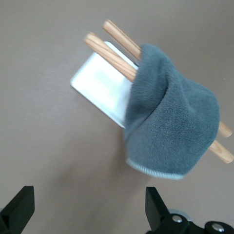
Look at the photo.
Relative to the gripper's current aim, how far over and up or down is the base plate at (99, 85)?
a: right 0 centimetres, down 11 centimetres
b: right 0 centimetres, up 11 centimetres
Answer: b
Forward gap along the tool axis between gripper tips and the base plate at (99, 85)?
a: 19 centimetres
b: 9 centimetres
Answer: a
